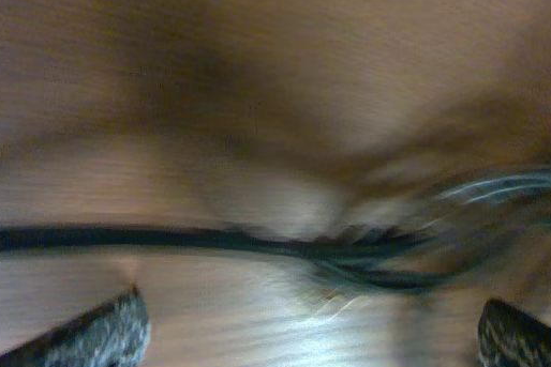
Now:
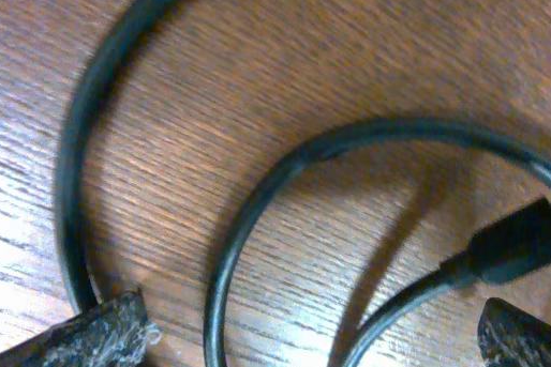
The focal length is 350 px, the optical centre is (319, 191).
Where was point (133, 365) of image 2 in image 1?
on the gripper
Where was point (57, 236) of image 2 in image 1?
out of view
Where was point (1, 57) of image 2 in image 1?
out of view
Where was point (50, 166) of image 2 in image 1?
out of view
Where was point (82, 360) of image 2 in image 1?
on the gripper
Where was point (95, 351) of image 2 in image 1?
on the gripper
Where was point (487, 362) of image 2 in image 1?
on the gripper
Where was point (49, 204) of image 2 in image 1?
out of view
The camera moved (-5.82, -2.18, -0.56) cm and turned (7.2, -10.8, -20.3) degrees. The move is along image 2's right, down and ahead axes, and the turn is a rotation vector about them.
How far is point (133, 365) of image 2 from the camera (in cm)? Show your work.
Same point in image 1: it moves with the camera, so can't triangulate
Depth by eye: about 8.8 cm
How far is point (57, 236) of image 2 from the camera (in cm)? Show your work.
Same point in image 1: out of view, so can't triangulate
Depth by eye: about 9.1 cm
